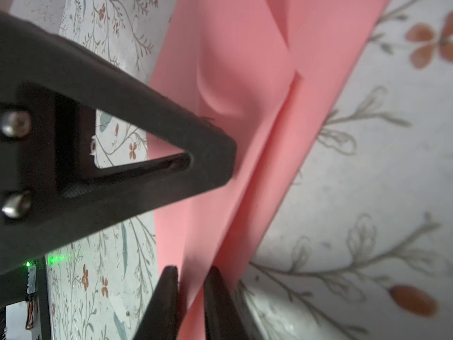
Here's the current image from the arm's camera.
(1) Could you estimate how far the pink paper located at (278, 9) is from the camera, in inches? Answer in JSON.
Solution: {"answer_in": 3.1}
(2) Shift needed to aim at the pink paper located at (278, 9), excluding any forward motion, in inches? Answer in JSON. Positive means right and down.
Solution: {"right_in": 1.2, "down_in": -3.6}
